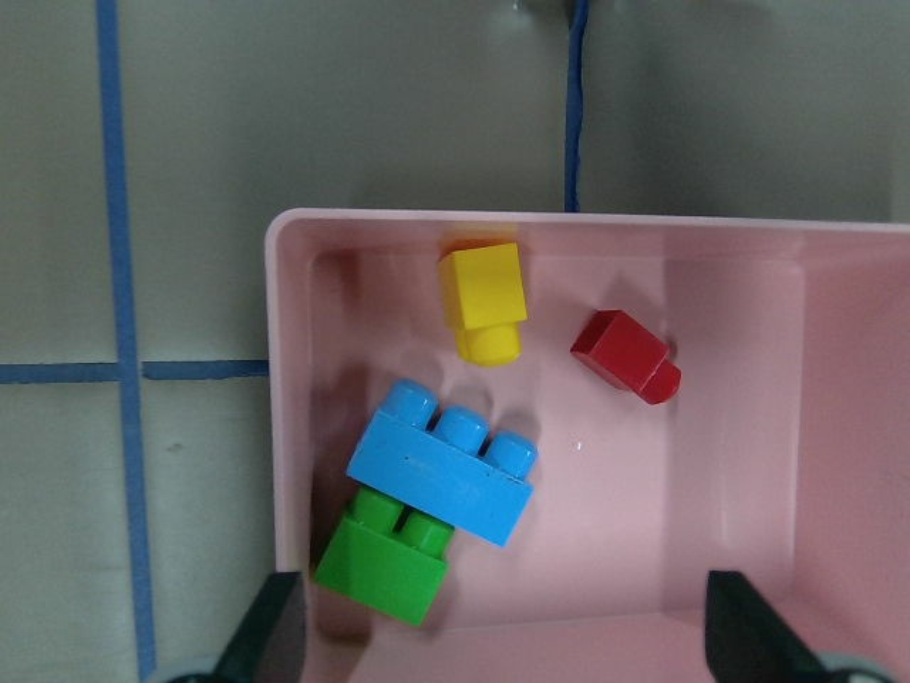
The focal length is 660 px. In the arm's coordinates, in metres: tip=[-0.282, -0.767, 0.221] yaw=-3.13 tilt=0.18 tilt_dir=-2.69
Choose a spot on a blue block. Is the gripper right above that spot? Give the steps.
Blue block: at (437, 470)
Going straight down, the gripper lands at: (427, 443)
Gap right in the image ≈ 0.005 m
Gap up in the image ≈ -0.014 m
Image right, in the arm's axes = (cos(yaw), sin(yaw)) = (cos(-3.13), sin(-3.13)) = (-1.000, -0.012)
Image up, in the arm's axes = (-sin(yaw), cos(yaw)) = (0.012, -1.000)
Move = gap right × image right + gap up × image up = 0.005 × (-1.000, -0.012) + (-0.014) × (0.012, -1.000) = (-0.005, 0.014) m
Goal = tip + move = (-0.282, -0.767) + (-0.005, 0.014) = (-0.287, -0.753) m
Length of the move = √((-0.005)² + 0.014²) = 0.015 m
Lined up (within 0.02 m)? 0.015 < 0.02, so yes
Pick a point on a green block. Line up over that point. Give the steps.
Green block: at (384, 561)
Going straight down, the gripper lands at: (427, 443)
Gap right in the image ≈ -0.024 m
Gap up in the image ≈ -0.062 m
Image right, in the arm's axes = (cos(yaw), sin(yaw)) = (cos(-3.13), sin(-3.13)) = (-1.000, -0.012)
Image up, in the arm's axes = (-sin(yaw), cos(yaw)) = (0.012, -1.000)
Move = gap right × image right + gap up × image up = -0.024 × (-1.000, -0.012) + (-0.062) × (0.012, -1.000) = (0.023, 0.062) m
Goal = tip + move = (-0.282, -0.767) + (0.023, 0.062) = (-0.259, -0.705) m
Length of the move = √(0.023² + 0.062²) = 0.066 m
Lined up already (within 0.02 m)? 0.066 ≥ 0.02, so no
